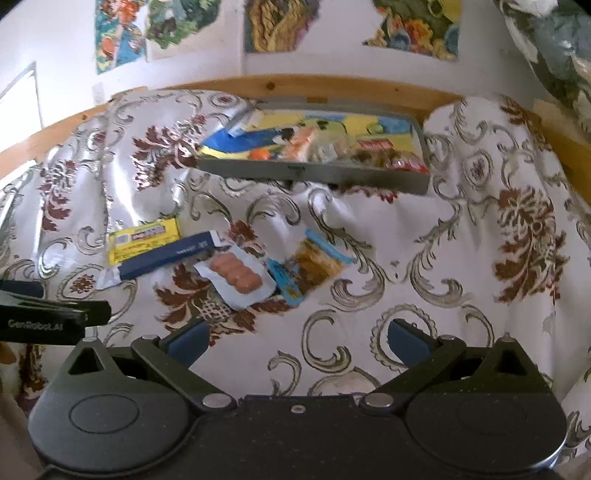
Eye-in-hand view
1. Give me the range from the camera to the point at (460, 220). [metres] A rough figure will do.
0.31
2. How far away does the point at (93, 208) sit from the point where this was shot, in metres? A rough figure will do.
0.35
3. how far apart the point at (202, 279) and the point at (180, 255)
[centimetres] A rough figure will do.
4
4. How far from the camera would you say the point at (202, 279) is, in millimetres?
312
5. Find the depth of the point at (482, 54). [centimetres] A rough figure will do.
43
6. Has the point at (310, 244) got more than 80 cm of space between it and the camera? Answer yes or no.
No.
